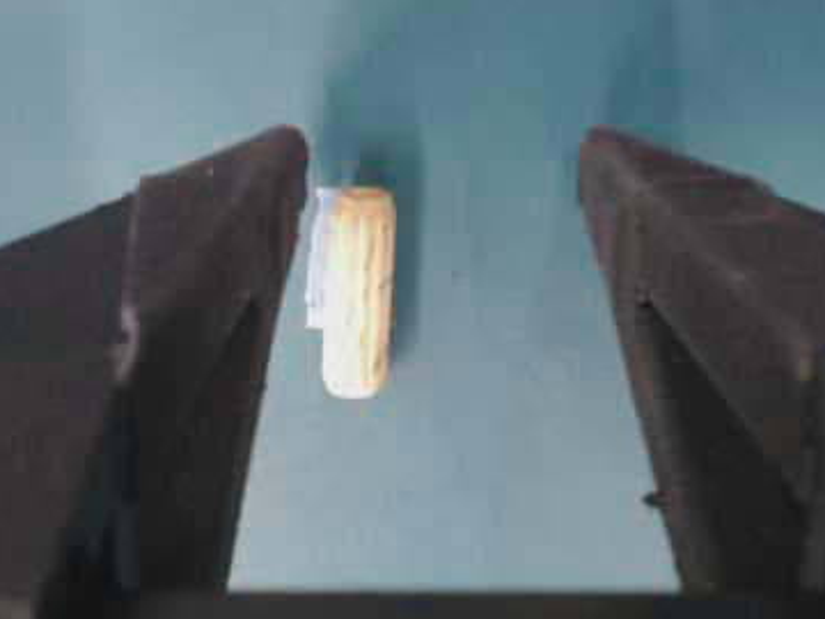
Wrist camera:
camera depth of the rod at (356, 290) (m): 0.16
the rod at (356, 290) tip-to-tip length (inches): 1
